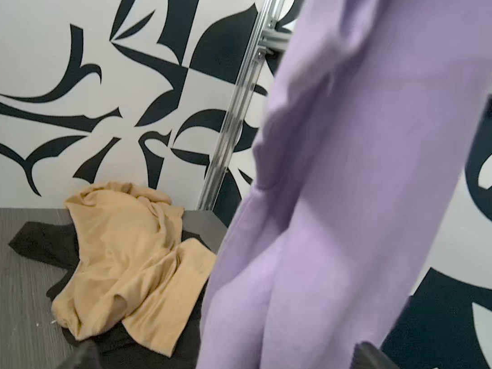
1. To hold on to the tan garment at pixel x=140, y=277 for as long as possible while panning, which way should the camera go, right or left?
Left
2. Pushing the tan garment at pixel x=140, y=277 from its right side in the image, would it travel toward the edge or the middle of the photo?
The edge
